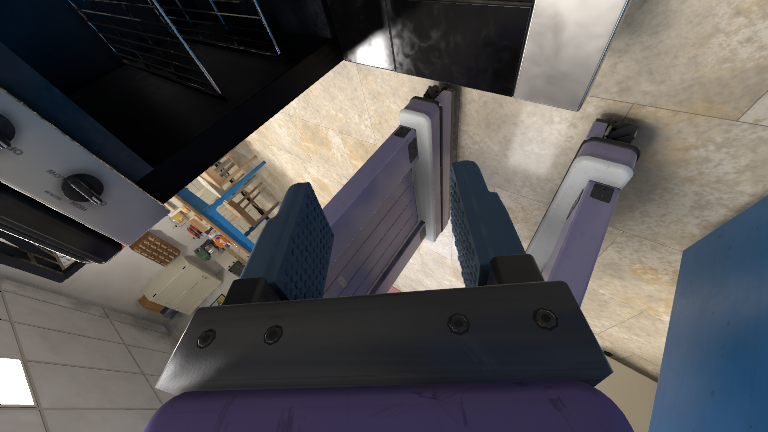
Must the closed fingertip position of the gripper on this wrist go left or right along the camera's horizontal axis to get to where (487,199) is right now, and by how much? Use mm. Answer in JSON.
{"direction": "right", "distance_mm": 35}

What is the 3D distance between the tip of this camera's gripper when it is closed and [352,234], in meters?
0.63

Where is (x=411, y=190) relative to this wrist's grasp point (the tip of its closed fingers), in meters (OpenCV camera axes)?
(0.101, -0.089, 0.883)

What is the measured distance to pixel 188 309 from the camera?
16.035 ft

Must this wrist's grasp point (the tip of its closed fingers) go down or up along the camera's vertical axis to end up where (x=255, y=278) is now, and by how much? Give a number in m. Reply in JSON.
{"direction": "down", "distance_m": 0.025}

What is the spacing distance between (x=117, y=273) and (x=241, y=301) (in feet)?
18.50

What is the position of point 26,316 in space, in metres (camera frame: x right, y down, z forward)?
(-3.788, 1.065, 2.896)

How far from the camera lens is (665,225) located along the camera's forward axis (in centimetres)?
79.4

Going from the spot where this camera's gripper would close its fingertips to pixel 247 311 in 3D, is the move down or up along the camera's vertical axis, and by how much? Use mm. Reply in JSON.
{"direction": "down", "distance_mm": 31}

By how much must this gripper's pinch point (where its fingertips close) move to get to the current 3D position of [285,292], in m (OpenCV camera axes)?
(-0.033, 0.031, -0.040)

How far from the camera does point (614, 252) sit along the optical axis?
977 millimetres

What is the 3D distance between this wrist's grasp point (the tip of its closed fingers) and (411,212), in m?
0.97

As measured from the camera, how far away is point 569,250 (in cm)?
52.4

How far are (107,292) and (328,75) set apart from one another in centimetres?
511.4

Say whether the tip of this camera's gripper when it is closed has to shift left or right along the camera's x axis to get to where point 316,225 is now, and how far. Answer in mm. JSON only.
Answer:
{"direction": "left", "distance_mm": 31}

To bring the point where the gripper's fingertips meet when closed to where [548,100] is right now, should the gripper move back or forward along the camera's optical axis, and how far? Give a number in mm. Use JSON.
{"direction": "forward", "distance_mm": 327}

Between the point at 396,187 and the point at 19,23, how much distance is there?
3.257ft

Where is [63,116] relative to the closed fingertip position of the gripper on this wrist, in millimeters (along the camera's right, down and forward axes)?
(-425, -126, 230)

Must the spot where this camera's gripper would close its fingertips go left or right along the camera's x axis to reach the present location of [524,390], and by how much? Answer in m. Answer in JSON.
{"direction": "right", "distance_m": 0.025}

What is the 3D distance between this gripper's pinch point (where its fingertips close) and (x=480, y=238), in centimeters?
5.7
